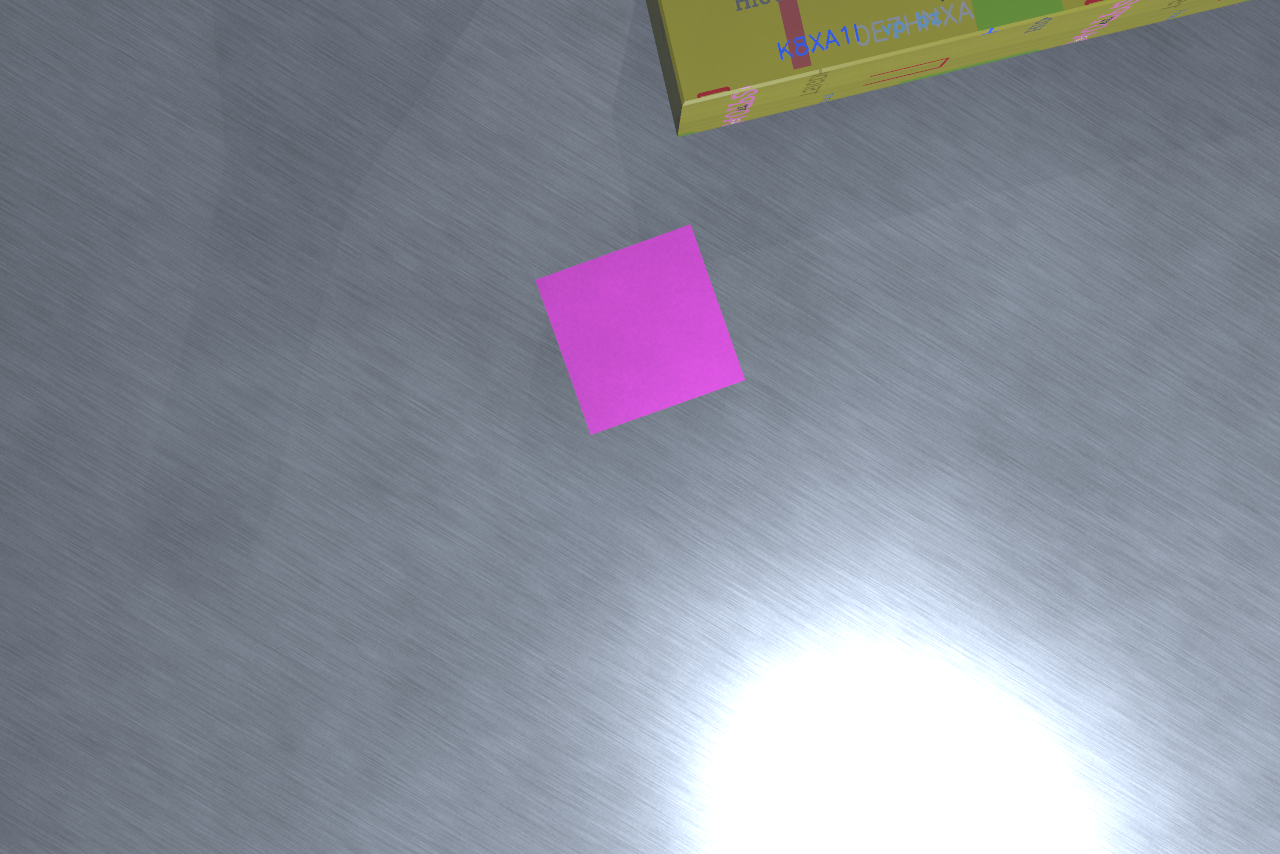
From where the picture was taken, the cube @ x=640, y=329 is about 0.248 m away.
The Euclidean distance from the cube @ x=640, y=329 to the point at x=559, y=297 measures 0.022 m.
The distance between the lens and the point at x=64, y=170 is 0.287 m.
Looking through the camera, the point at x=429, y=673 is about 0.294 m away.
Seen from the camera, the point at x=716, y=267 lies at a depth of 0.289 m.
The distance from the camera to the point at x=344, y=106 exceeds that to the point at x=559, y=297 by 0.039 m.
